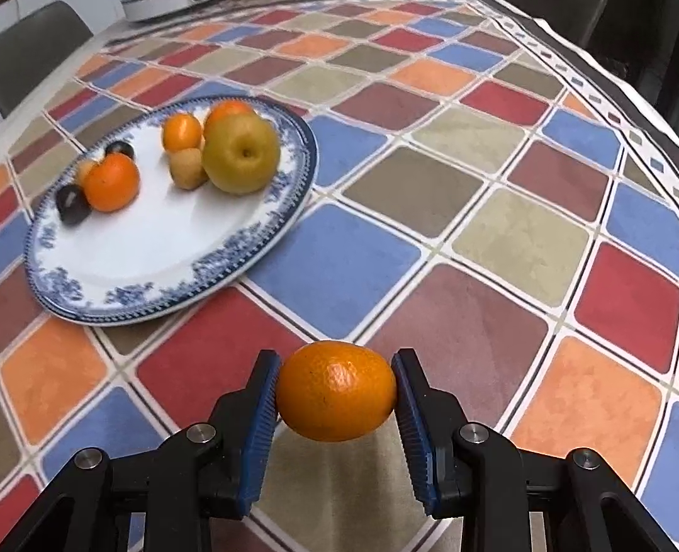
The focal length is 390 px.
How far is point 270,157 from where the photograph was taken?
0.21m

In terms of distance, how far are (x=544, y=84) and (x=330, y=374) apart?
365mm

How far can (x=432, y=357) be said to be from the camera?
16.3 cm

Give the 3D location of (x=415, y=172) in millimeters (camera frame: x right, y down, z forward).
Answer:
(48, -64, 235)

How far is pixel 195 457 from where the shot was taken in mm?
71

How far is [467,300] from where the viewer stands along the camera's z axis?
178 millimetres

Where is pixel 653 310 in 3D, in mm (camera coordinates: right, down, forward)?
(174, 22, 163)

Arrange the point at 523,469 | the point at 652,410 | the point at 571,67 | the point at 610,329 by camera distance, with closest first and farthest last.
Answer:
the point at 523,469
the point at 652,410
the point at 610,329
the point at 571,67

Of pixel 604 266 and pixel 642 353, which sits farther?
pixel 604 266

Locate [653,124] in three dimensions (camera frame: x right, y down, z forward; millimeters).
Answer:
(319, -147, 273)

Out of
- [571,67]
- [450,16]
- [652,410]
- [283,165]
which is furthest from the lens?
[450,16]

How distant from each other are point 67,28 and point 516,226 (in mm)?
1074

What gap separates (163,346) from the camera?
173 mm

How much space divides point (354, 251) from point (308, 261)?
24 mm

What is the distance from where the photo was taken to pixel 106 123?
322mm

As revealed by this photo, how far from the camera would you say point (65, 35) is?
0.64 meters

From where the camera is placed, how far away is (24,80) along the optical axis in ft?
1.83

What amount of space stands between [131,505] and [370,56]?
0.41 meters

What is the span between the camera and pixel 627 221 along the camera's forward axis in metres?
0.20

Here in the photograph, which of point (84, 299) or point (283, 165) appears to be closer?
point (84, 299)

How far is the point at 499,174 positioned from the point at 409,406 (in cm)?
18.9

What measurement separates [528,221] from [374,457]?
156 millimetres

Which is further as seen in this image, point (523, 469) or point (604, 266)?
point (604, 266)
